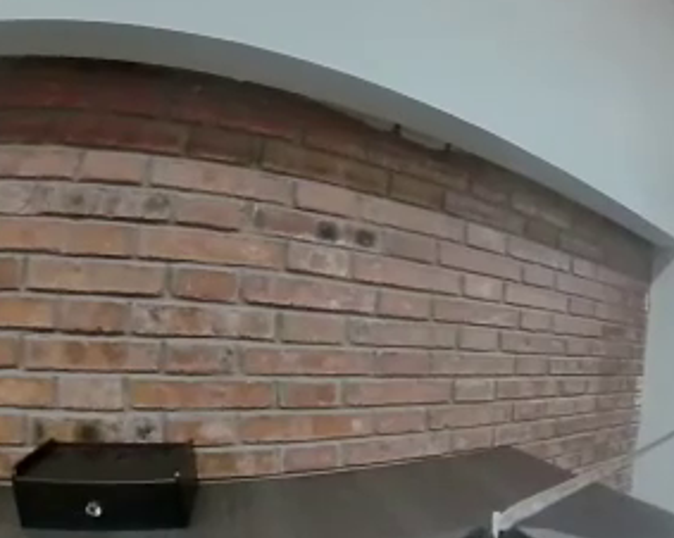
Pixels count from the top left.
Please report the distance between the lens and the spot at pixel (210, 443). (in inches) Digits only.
23.7
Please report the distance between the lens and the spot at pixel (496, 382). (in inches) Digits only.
29.7
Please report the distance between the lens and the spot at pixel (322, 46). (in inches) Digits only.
23.2
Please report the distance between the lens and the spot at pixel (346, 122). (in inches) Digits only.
29.0
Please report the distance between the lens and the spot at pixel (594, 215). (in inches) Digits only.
36.0
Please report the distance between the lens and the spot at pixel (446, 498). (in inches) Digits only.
19.4
